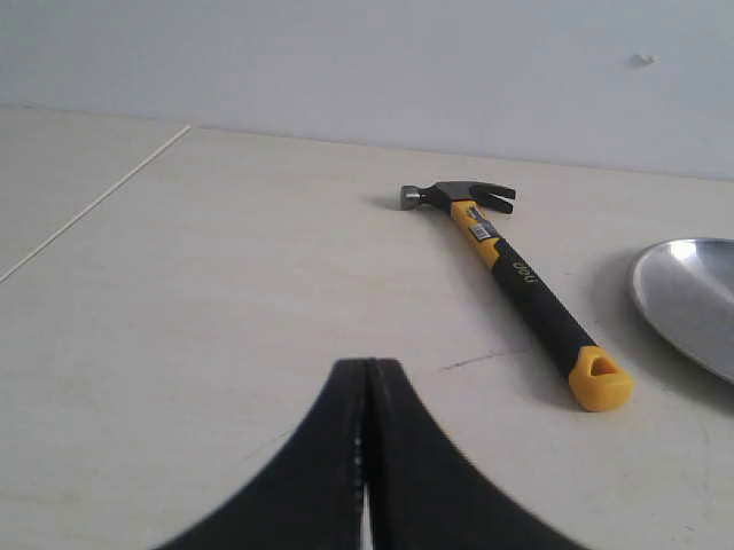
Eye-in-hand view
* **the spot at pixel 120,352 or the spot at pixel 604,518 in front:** the spot at pixel 604,518
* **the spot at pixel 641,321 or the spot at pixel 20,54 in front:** the spot at pixel 641,321
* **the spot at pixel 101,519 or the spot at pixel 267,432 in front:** the spot at pixel 101,519
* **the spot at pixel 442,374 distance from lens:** 375 mm
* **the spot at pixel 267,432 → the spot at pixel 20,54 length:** 652 mm
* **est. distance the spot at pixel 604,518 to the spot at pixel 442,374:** 123 mm
